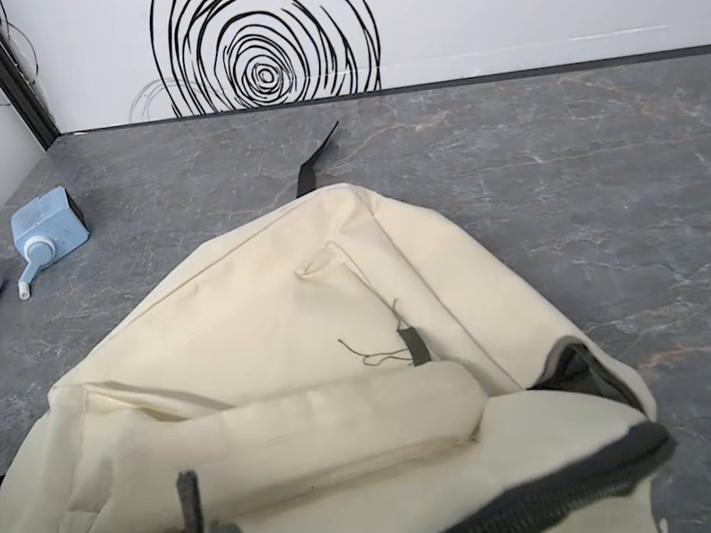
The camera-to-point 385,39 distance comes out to 640 millimeters.
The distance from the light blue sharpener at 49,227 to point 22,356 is 145 millimeters.
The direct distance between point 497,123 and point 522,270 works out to 167 millimeters.
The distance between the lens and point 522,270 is 448 millimeters.
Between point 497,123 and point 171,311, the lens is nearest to point 171,311.
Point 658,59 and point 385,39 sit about 245 millimeters from each other.
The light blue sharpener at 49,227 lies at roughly 564 millimeters from the camera.
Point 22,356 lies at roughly 503 millimeters from the camera.
